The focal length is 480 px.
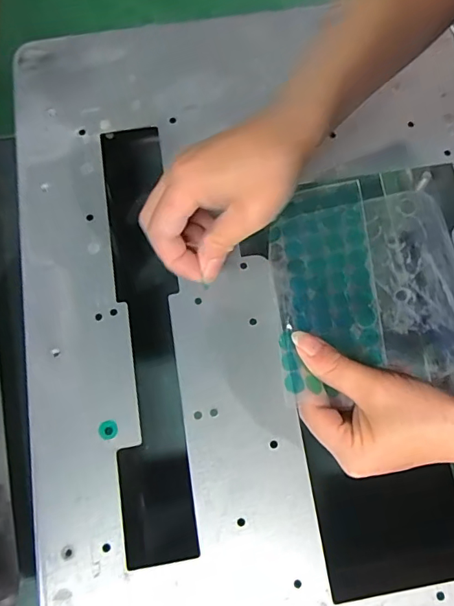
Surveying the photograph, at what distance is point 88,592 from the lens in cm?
28.0

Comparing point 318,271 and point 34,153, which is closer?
point 318,271

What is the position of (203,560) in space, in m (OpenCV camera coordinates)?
(-0.013, 0.152, 0.280)

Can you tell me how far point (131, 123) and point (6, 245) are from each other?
19.9 centimetres

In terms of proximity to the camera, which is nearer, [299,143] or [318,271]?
[299,143]

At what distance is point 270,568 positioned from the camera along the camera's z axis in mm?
277

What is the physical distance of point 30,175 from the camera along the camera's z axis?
35.9 centimetres

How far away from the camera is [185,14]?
1533 mm

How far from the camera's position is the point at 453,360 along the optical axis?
0.866ft

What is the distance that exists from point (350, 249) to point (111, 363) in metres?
0.171

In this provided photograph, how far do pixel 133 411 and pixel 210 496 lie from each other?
0.072m

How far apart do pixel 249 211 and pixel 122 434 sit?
15.8 centimetres

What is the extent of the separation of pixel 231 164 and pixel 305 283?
0.088 metres

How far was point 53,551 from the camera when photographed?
0.287 meters

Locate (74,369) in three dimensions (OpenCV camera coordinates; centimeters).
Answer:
(-9.7, 4.4, 32.0)

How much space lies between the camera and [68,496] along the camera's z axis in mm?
295

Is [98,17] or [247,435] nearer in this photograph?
[247,435]

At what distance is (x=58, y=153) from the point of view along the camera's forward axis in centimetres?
36.4

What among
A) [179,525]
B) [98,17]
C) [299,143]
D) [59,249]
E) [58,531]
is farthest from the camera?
[98,17]

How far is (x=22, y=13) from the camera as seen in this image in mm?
1389

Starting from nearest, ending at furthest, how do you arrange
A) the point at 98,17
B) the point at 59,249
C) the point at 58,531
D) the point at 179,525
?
the point at 58,531 → the point at 59,249 → the point at 179,525 → the point at 98,17

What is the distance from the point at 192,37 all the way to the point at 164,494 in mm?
365

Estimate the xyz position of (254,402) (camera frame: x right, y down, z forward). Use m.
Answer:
(0.018, 0.064, 0.303)
